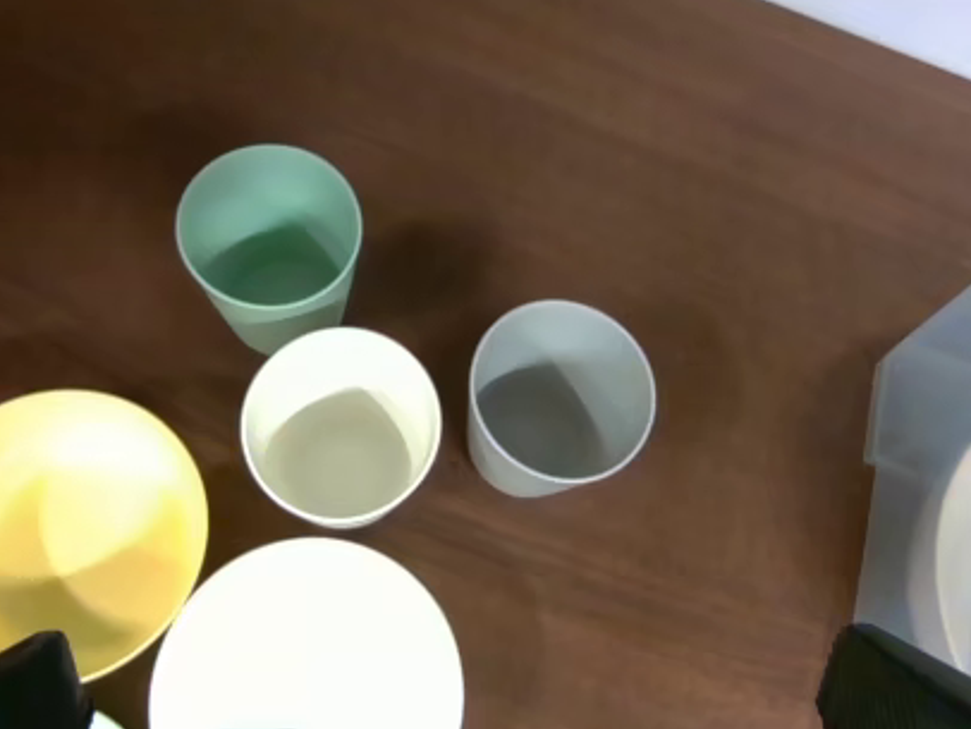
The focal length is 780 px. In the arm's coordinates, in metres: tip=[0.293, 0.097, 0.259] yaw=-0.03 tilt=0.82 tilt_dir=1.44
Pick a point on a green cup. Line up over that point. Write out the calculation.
Green cup: at (271, 223)
Going straight down, the gripper lands at: (390, 680)
Gap right in the picture ~ -0.066 m
Gap up in the picture ~ 0.206 m
Picture right, in the arm's axes = (cos(yaw), sin(yaw)) = (cos(-0.03), sin(-0.03)) = (1.000, -0.030)
Picture up, in the arm's axes = (-sin(yaw), cos(yaw)) = (0.030, 1.000)
Move = gap right * picture right + gap up * picture up = -0.066 * (1.000, -0.030) + 0.206 * (0.030, 1.000) = (-0.060, 0.208) m
Target = tip + move = (0.293, 0.097) + (-0.060, 0.208) = (0.233, 0.305) m
Length of the move = sqrt((-0.060)**2 + 0.208**2) = 0.216 m
Already lined up (within 0.02 m)? 0.216 >= 0.02, so no
